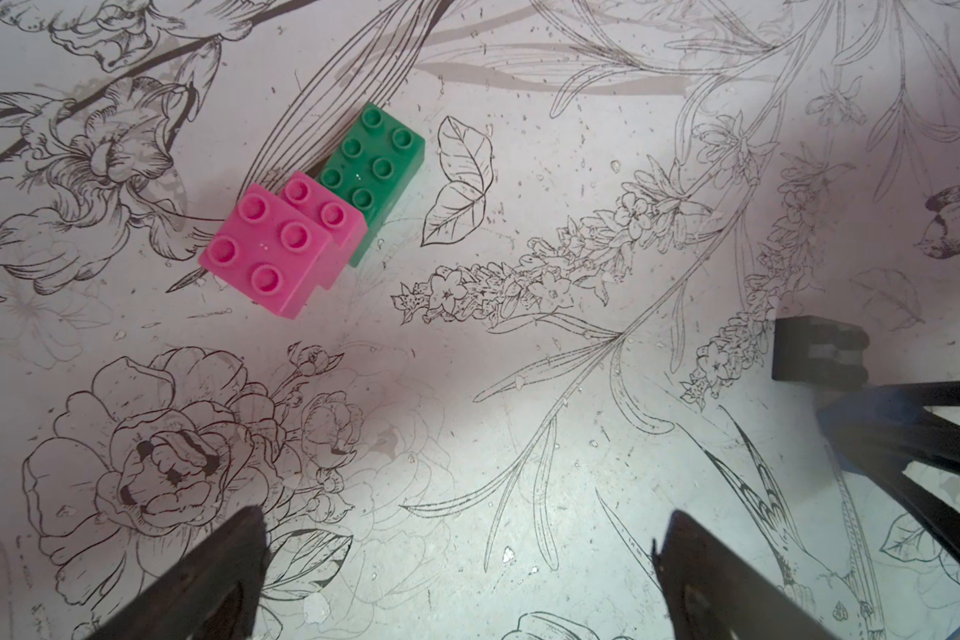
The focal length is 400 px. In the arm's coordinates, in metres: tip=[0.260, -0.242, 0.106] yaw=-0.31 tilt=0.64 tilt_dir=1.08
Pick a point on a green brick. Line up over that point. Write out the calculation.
Green brick: pixel (377, 161)
Going straight down, the gripper lands at: (439, 453)
Offset right in the image ≈ -0.031 m
Offset up in the image ≈ 0.122 m
Image right, in the arm's axes = (cos(yaw), sin(yaw)) = (cos(-0.31), sin(-0.31)) = (0.952, -0.305)
Image up, in the arm's axes = (-sin(yaw), cos(yaw)) = (0.305, 0.952)
Move = offset right * image right + offset up * image up = -0.031 * (0.952, -0.305) + 0.122 * (0.305, 0.952) = (0.008, 0.126) m
New position = tip + move = (0.260, -0.242) + (0.008, 0.126) = (0.268, -0.116) m
Length of the move = sqrt(0.008^2 + 0.126^2) = 0.126 m
Lined up to begin with (within 0.02 m)? 0.126 >= 0.02, so no
